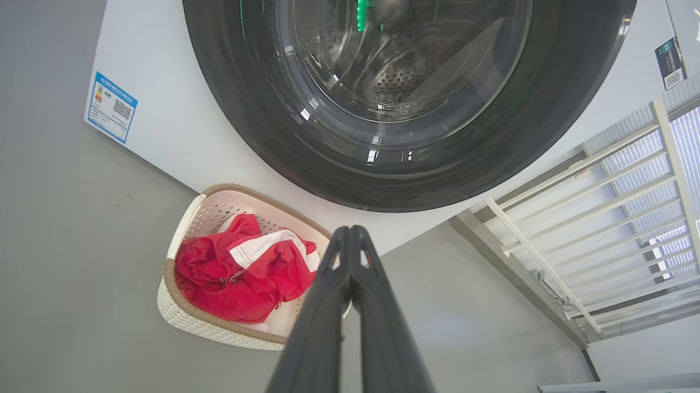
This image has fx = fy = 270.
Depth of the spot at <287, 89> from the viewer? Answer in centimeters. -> Estimated at 39.7 centimeters.
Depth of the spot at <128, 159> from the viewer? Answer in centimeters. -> Estimated at 43.4 centimeters.
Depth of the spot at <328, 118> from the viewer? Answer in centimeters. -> Estimated at 43.0 centimeters.
